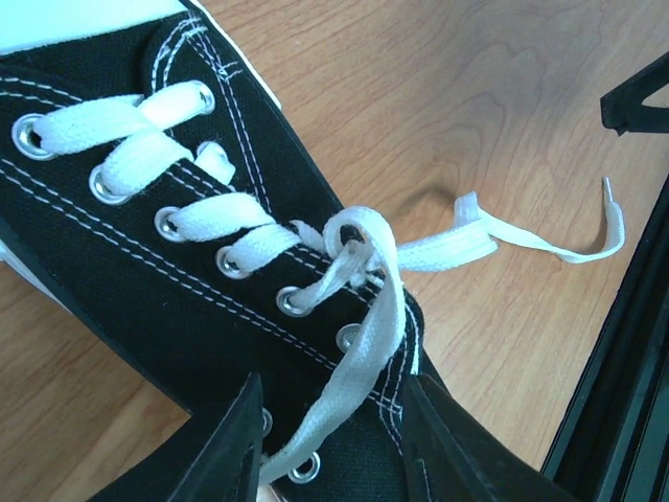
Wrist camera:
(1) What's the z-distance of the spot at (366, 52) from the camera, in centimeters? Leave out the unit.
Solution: 18.8
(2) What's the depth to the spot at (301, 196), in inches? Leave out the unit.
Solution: 5.0
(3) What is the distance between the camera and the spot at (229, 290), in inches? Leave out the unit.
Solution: 4.0
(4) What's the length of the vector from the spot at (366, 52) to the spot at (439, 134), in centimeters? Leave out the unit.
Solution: 5.2
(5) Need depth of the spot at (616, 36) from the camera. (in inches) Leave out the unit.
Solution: 12.1
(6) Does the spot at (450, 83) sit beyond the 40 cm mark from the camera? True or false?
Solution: false
